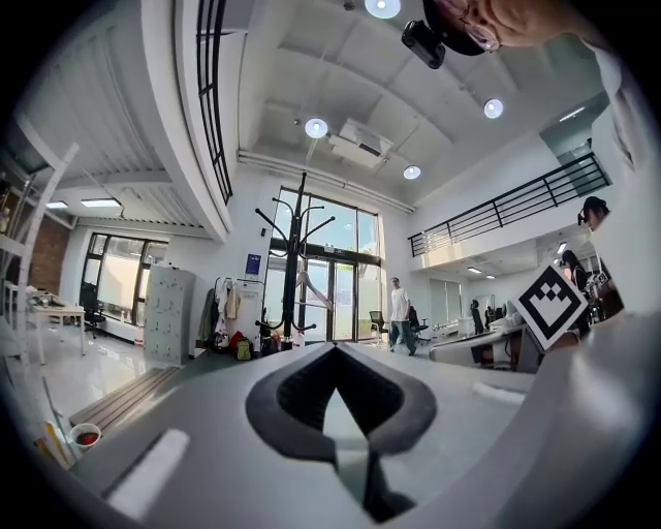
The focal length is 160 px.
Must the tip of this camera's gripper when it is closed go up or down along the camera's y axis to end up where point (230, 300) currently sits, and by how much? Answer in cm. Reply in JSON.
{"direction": "down", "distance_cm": 61.1}

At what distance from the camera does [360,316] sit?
431.1cm

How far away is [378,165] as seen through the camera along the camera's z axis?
4500 millimetres

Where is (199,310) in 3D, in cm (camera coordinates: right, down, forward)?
(-265.2, 92.0, 251.0)

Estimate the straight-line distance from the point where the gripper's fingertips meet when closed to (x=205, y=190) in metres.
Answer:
2.603

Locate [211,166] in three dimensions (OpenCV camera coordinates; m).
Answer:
(-1.590, -1.290, 1.544)

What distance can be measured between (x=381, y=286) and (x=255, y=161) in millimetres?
5067

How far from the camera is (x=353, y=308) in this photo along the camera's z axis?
430.7 cm

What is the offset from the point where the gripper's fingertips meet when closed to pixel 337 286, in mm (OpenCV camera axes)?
(132, 554, 4146)

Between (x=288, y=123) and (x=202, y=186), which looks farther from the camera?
(x=288, y=123)

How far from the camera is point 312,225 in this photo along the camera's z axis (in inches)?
168.61

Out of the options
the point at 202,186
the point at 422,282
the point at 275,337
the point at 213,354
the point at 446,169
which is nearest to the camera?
the point at 202,186

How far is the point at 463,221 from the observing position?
3.470 metres

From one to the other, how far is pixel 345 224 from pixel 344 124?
9.017 ft

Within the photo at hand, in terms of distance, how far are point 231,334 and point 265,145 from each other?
495.5 centimetres

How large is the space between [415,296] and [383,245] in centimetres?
203.5

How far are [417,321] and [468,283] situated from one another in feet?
12.519

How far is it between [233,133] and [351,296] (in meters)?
5.029

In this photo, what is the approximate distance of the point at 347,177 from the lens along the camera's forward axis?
14.572 feet

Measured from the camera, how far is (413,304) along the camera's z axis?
470.1 centimetres

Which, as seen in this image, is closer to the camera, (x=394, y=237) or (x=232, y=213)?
(x=232, y=213)

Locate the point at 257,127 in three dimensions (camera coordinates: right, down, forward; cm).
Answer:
(-200.6, -370.5, 315.5)

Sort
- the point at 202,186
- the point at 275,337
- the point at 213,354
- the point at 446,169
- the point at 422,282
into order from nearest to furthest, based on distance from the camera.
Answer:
the point at 202,186 → the point at 213,354 → the point at 275,337 → the point at 446,169 → the point at 422,282

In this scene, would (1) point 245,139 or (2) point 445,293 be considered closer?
(1) point 245,139

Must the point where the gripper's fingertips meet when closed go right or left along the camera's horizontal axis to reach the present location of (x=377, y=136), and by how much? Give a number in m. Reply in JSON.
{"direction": "right", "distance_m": 1.114}

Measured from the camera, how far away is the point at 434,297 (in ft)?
16.984

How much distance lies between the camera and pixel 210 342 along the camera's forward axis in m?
2.358
